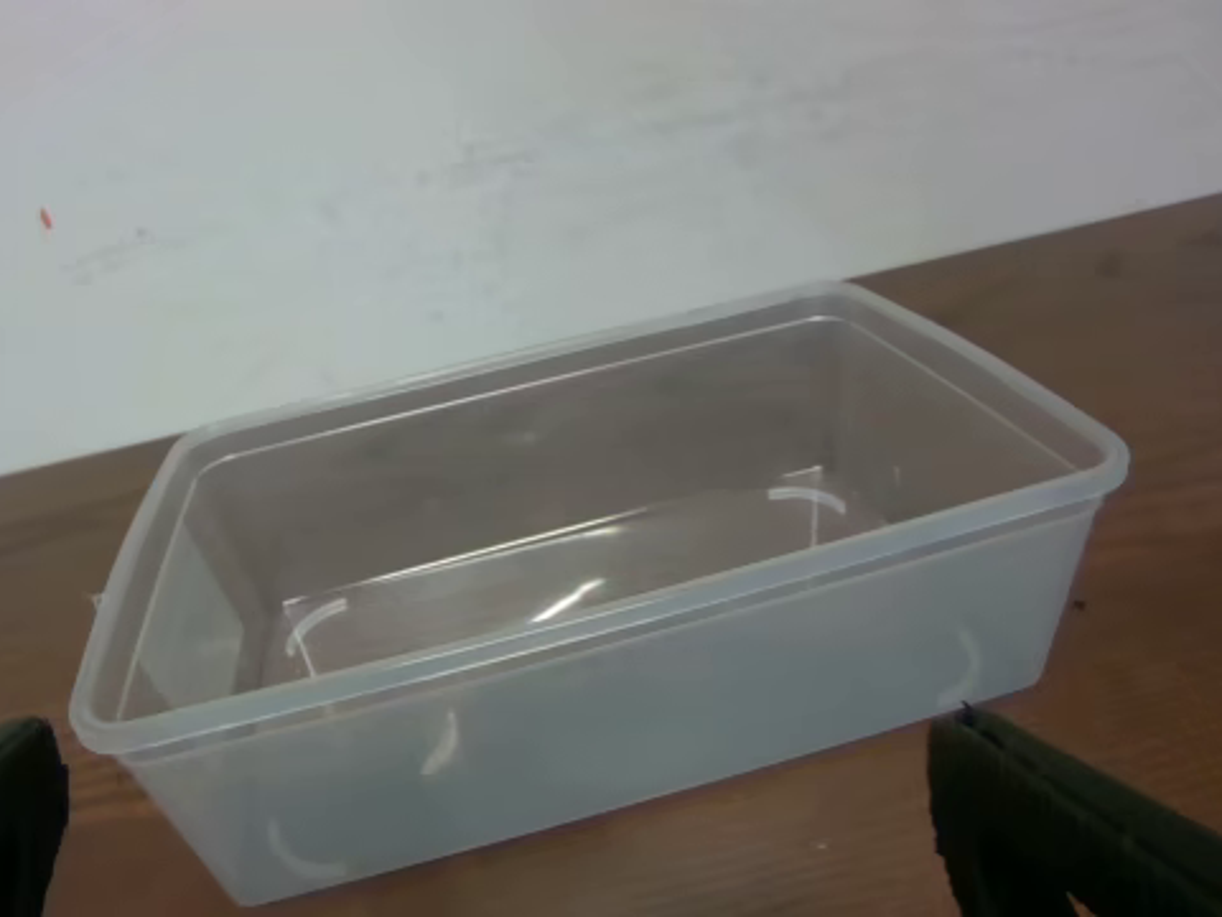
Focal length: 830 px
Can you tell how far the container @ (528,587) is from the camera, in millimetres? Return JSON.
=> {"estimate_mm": 391}
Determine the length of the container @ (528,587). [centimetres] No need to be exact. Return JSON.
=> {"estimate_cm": 31}
